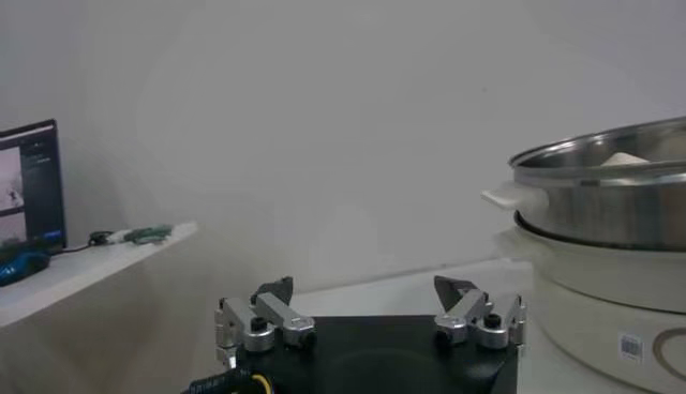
### What's the depth to the steamer? I need it in inches. If something is missing from the image, reply 'absent'.
11.6in

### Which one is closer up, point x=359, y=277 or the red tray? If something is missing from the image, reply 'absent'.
absent

### What's the depth of point x=285, y=272 in this frame? I need it in inches.
29.8in

